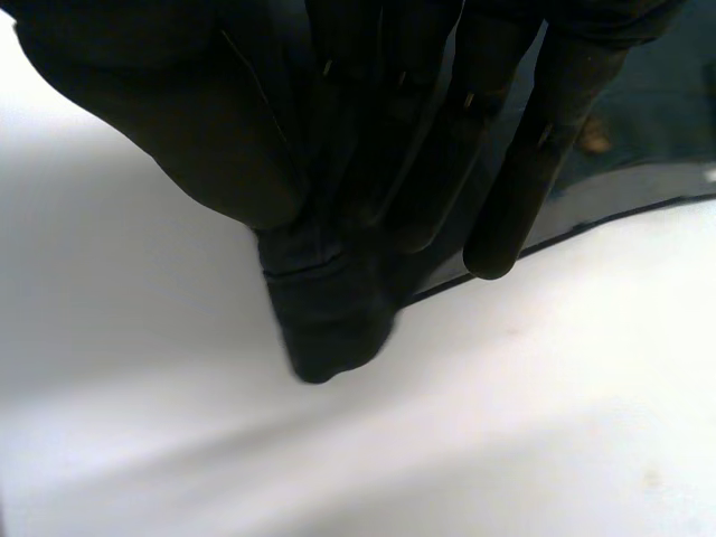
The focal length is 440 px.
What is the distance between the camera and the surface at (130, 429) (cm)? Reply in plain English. The depth of the surface at (130, 429) is 16.6 cm.
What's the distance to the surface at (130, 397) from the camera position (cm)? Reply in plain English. The surface at (130, 397) appears at a camera distance of 16.5 cm.
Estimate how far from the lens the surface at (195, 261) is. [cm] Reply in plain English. From where the picture was taken, the surface at (195, 261) is about 16.8 cm away.
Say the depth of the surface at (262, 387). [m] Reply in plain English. Along the camera's viewing axis, the surface at (262, 387) is 0.175 m out.
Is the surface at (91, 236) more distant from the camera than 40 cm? no
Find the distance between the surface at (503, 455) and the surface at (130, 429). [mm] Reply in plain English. As the crow flies, the surface at (503, 455) to the surface at (130, 429) is 151 mm.
